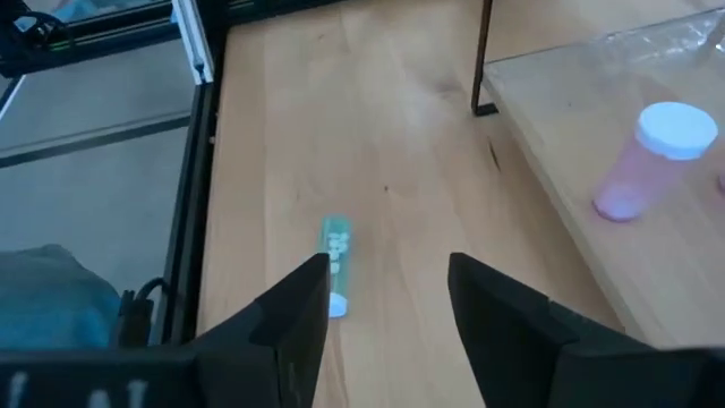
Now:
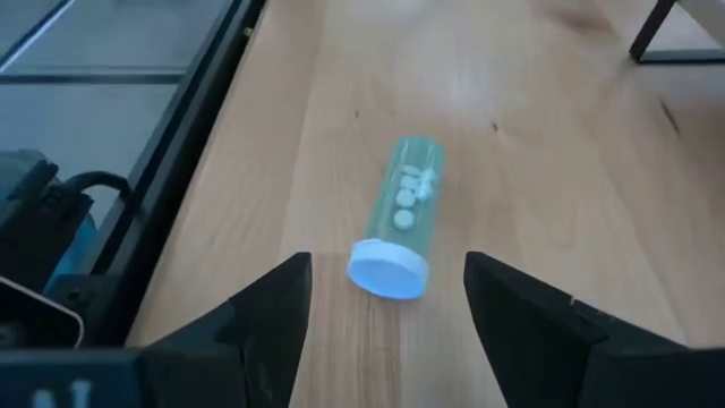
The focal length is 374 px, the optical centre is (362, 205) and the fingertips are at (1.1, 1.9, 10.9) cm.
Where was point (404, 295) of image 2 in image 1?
[337, 314]
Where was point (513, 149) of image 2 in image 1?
[399, 202]
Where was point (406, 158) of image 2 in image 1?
[329, 229]
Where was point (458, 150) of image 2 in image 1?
[363, 212]
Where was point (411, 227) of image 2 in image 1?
[338, 272]
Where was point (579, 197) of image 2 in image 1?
[439, 230]
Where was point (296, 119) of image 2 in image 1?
[260, 206]
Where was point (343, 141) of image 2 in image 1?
[293, 218]
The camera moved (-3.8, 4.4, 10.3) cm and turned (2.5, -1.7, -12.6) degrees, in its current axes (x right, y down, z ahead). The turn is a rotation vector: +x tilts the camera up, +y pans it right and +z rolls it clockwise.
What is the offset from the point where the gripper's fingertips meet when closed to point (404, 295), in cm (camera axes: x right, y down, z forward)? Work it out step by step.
Match in image 1: (337, 314)
Lens distortion: small
Corrected for the turn = (337, 314) rotated by (-2.5, 1.7, 12.6) degrees = (323, 325)
Disparity in x = 323 - 404 = -81 px
Pixels from centre = 323 - 362 = -39 px
Depth = (focal length * move right - pixels from centre * move ahead) / disparity = (374 * (-3.8) - (-39) * 10.3) / (-81) = (-1421.2 - (-401.7)) / (-81) = -1019.5 / (-81) = 12.6 cm
Right of the camera = (x - centre x) * depth / focal length = (404 - 362) * 12.6 / 374 = 1.4 cm
Down from the camera = (y - centre y) * depth / focal length = (295 - 205) * 12.6 / 374 = 3.0 cm
From the fingertips = (right, down, depth) - fingertips = (1.4, 3.0, 12.6) - (1.1, 1.9, 10.9) = (0.3, 1.1, 1.7) cm
Would closing now pinch that exact spot? maybe
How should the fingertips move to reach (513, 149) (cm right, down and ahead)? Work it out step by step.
Match in image 1: (399, 202)
Lens distortion: small
Corrected for the turn = (399, 202) rotated by (-2.5, 1.7, 12.6) degrees = (408, 228)
Disparity in x = 408 - 513 = -105 px
Pixels from centre = 408 - 362 = 46 px
Depth = (focal length * move right - pixels from centre * move ahead) / disparity = (374 * (-3.8) - 46 * 10.3) / (-105) = (-1421.2 - 473.8) / (-105) = -1895 / (-105) = 18.0 cm
Right of the camera = (x - centre x) * depth / focal length = (513 - 362) * 18.0 / 374 = 7.3 cm
Down from the camera = (y - centre y) * depth / focal length = (149 - 205) * 18.0 / 374 = -2.7 cm
From the fingertips = (right, down, depth) - fingertips = (7.3, -2.7, 18.0) - (1.1, 1.9, 10.9) = (6.2, -4.6, 7.1) cm
Would closing now pinch that exact spot? no
